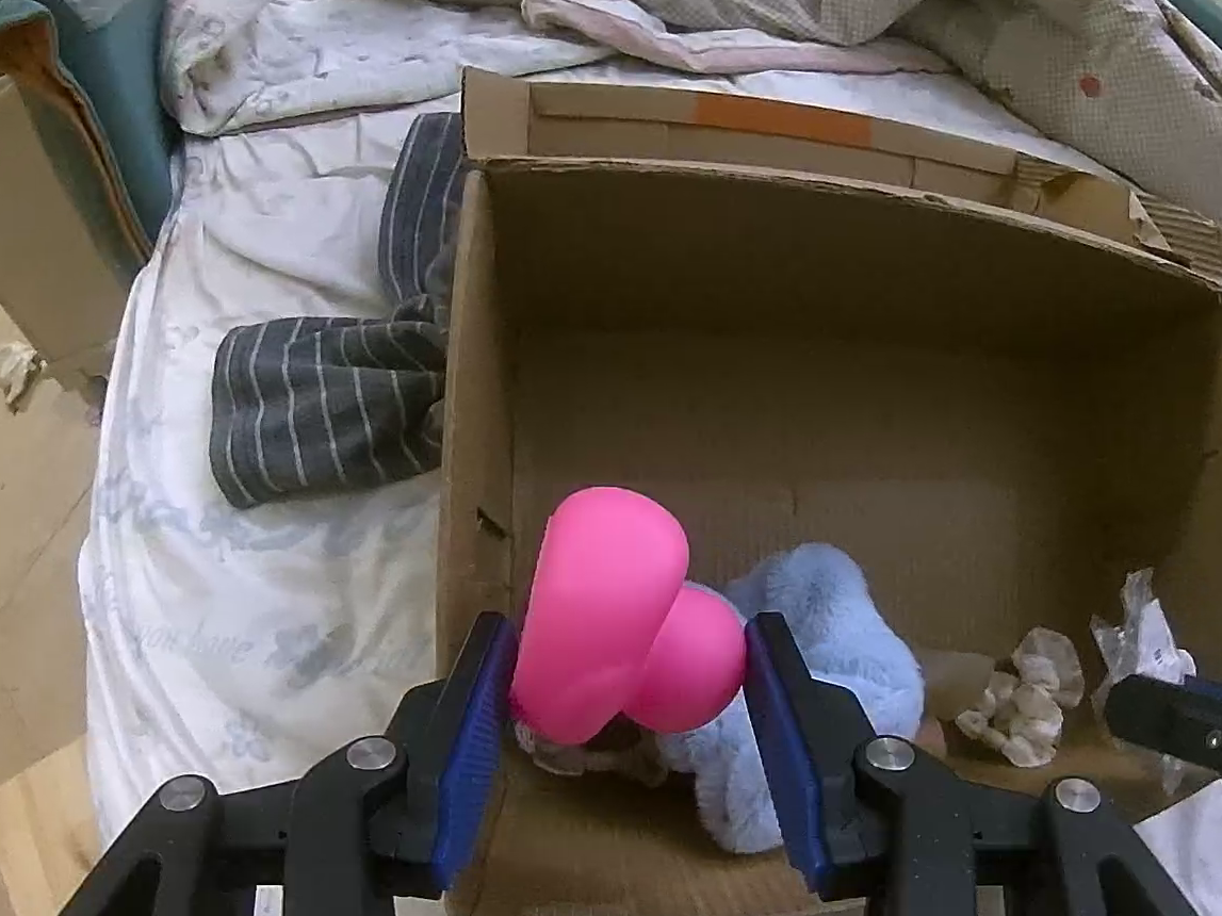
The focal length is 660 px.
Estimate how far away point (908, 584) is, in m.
0.24
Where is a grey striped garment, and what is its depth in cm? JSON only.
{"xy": [319, 407], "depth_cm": 26.0}
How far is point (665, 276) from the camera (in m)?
0.21
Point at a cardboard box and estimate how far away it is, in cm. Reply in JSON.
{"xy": [994, 402], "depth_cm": 26.5}
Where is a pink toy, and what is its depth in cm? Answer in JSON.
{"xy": [615, 637], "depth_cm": 9.3}
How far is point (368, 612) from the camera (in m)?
0.24
